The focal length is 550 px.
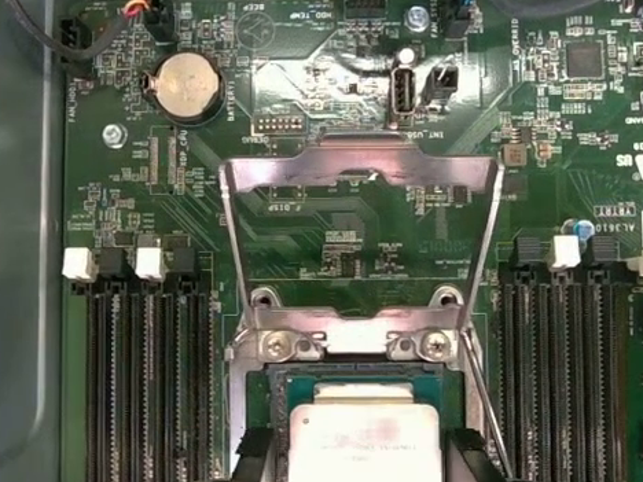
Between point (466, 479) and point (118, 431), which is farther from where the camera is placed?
point (118, 431)

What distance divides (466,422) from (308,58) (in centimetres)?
12.1

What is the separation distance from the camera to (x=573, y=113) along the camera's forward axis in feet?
0.544

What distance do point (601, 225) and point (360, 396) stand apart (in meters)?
0.089

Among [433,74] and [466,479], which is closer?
[466,479]

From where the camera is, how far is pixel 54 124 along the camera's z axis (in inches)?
6.58

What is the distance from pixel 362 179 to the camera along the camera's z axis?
16.7 cm

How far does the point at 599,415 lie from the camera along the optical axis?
0.519 ft

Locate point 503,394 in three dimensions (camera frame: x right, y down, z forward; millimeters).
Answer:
(54, 46, 161)

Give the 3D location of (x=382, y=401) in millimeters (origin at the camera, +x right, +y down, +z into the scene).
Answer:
(18, 47, 160)

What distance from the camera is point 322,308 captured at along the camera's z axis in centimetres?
16.5

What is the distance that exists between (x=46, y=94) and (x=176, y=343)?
86 mm

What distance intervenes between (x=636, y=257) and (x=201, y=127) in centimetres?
13.9

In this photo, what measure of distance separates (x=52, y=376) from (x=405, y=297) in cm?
10.9

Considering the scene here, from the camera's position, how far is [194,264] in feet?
0.495

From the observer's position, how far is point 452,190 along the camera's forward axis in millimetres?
166

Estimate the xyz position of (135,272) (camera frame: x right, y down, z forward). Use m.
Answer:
(-0.053, 0.009, 0.157)

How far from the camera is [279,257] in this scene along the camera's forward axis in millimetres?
167

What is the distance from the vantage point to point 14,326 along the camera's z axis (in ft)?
0.491

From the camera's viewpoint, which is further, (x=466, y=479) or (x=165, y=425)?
(x=165, y=425)
